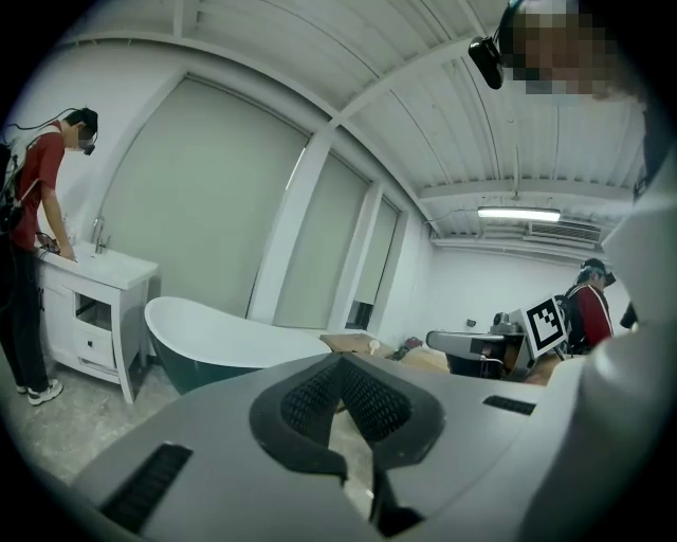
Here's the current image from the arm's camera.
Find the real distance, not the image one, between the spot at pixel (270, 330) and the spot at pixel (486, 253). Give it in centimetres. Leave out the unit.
404.1
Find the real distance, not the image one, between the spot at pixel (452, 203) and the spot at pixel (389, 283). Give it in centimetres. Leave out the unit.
184.2
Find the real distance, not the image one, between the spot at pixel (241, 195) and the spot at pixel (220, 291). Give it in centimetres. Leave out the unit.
87.8
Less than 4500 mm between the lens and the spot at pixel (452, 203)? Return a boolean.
True
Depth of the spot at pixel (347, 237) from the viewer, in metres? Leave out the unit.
2.050
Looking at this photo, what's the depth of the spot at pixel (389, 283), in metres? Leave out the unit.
2.548
